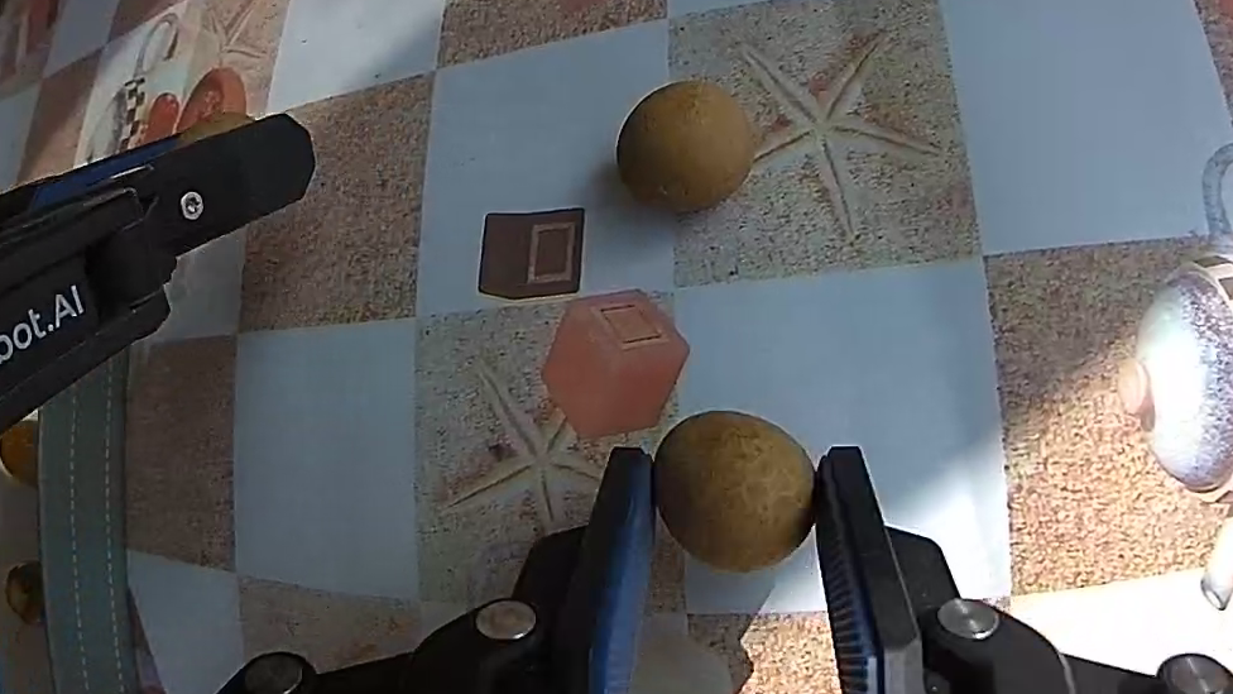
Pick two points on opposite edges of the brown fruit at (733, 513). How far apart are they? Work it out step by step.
Actual size: about 2.5 cm
Opposite edges: (733, 412), (733, 570)
Size in pixels = 570 - 412 = 158 px
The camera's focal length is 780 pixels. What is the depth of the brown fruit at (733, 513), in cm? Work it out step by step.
Depth = focal length * actual size / size in pixels = 780 * 2.5 / 158 = 12.3 cm
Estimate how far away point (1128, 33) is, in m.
0.15
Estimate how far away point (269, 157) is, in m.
0.13
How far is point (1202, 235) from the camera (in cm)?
13.9
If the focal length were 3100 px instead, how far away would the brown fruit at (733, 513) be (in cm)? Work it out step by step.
Depth = focal length * actual size / size in pixels = 3100 * 2.5 / 158 = 49.1 cm
